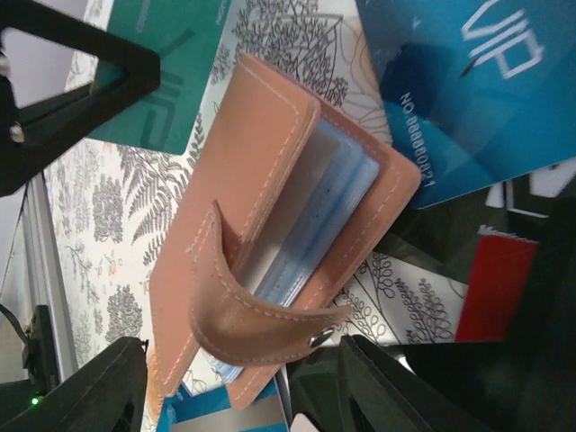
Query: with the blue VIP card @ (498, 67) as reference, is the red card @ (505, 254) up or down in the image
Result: down
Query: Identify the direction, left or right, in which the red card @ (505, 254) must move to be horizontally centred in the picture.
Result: left
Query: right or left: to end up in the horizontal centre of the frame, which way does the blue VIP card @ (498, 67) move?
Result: left
